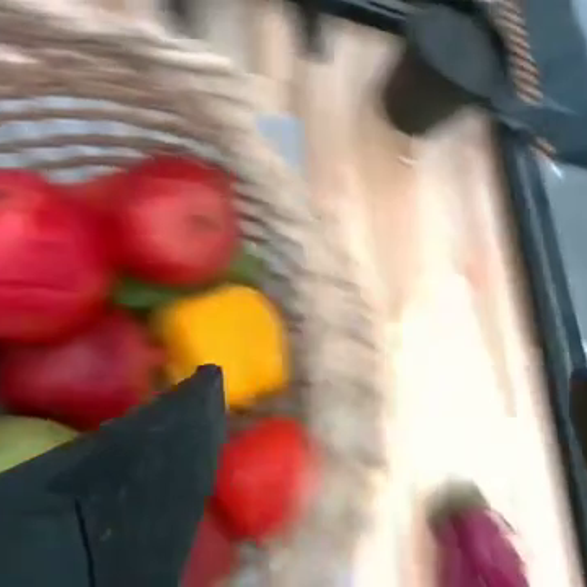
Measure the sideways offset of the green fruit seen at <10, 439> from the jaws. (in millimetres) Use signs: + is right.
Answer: -169
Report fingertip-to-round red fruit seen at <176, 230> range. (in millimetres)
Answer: 213
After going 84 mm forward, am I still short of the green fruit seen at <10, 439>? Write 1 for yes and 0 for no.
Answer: 1
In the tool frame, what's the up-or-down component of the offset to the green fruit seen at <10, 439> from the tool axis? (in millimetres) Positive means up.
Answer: -89
